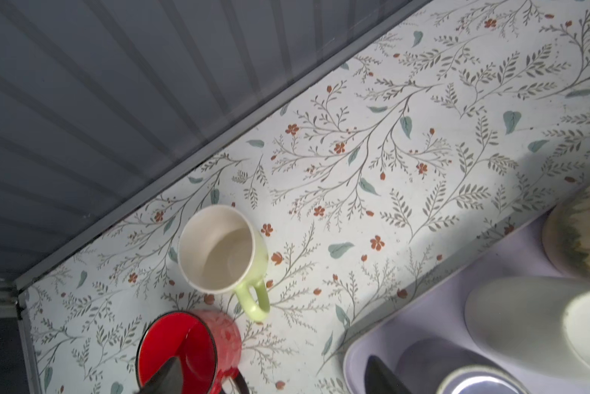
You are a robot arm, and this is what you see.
How far forward, along the gripper's axis, is the red mug located at (192, 333) from the tips of the jaws? Answer: Approximately 6.9 inches.
Does the green mug located at (204, 249) lie closer than 6.7 inches to the tips of the claw? Answer: No.
Does aligning the hand with the white mug located at (556, 323) involve moving right? Answer: Yes.
